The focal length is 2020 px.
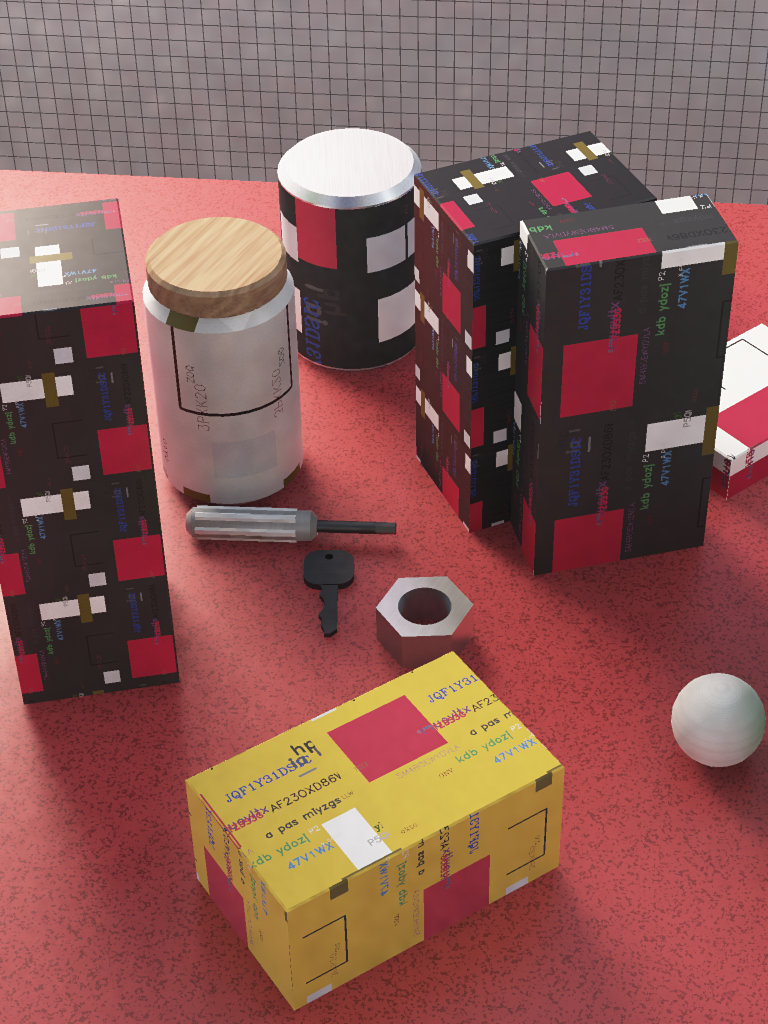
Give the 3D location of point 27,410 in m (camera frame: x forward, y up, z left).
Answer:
(0.798, 0.040, 0.141)

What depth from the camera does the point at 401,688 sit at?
82.2cm

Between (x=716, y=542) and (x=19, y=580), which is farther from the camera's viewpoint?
(x=716, y=542)

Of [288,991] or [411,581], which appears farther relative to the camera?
[411,581]

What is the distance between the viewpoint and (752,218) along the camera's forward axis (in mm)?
1190

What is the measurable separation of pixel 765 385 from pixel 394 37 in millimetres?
478

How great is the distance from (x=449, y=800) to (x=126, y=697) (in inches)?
7.61

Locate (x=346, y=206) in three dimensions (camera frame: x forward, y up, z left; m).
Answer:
(1.012, 0.153, 0.019)

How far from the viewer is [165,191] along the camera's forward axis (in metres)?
1.223

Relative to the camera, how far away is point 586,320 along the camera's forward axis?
2.848 feet

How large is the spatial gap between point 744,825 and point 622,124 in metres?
0.689

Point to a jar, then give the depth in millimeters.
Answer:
(224,359), 938 millimeters

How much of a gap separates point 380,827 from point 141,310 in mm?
451

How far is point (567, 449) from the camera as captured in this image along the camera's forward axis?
91.4 centimetres

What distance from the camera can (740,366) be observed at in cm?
103.9

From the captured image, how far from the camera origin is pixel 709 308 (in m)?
0.880

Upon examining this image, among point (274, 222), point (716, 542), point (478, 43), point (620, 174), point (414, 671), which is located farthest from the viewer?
point (478, 43)

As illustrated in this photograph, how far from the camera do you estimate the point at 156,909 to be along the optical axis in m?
0.818

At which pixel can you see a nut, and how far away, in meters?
[421,606], 0.935 meters
